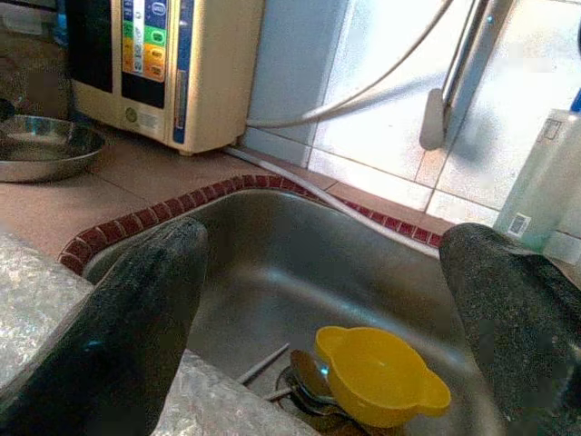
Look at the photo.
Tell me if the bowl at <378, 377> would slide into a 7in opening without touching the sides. yes
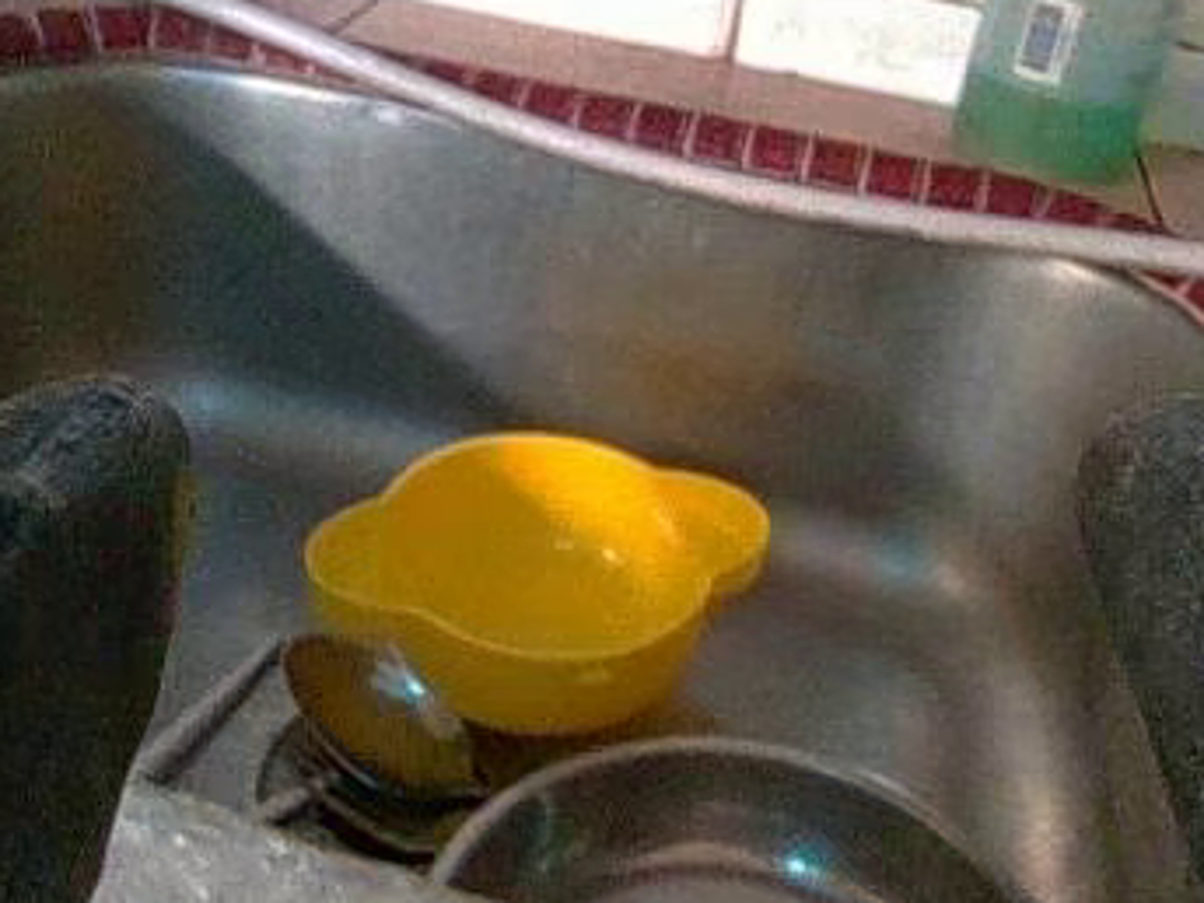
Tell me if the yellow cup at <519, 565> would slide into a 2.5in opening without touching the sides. no
